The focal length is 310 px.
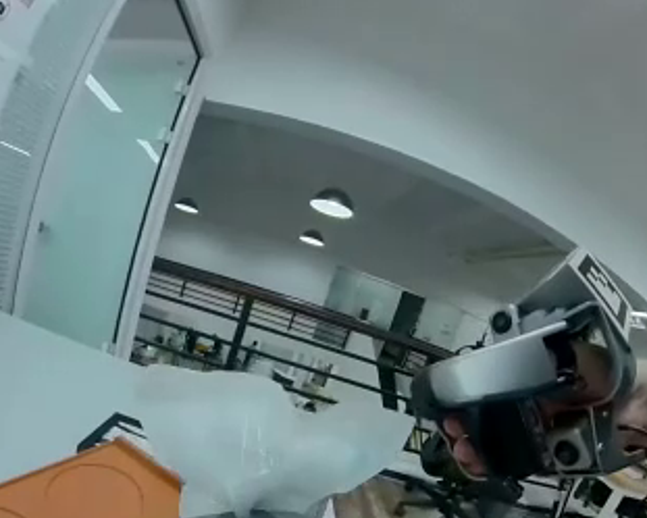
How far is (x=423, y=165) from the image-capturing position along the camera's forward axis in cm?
217.4

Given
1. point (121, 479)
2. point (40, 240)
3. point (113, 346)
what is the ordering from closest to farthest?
point (121, 479), point (40, 240), point (113, 346)

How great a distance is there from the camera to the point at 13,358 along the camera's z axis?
395 millimetres

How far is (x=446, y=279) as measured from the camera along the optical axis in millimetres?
6131

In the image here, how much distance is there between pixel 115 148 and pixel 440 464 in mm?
2330

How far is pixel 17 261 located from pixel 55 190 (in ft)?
1.12

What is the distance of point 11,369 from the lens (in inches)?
14.13

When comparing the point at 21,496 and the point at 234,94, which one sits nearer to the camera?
the point at 21,496

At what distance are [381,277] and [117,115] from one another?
514.4 cm

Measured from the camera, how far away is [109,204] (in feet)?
4.60

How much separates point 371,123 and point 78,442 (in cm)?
223.9

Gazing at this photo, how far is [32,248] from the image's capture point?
80.6 cm

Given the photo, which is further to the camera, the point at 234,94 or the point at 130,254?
the point at 234,94

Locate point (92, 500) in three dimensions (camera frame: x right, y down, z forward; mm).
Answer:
(-178, 185, 153)

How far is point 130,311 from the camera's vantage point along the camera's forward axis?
5.638 ft

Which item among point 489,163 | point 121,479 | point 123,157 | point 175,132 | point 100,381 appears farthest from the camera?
point 489,163

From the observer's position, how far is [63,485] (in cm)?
15.1

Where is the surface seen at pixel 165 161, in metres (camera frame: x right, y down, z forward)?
(-0.935, -0.652, 1.823)

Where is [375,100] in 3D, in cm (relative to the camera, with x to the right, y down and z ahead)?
(36.6, -105.2, 214.5)

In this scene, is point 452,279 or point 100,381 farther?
point 452,279

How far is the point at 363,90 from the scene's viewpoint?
2.15 metres

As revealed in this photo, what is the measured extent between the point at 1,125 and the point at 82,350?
28.04 inches

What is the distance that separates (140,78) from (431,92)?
1.82 metres
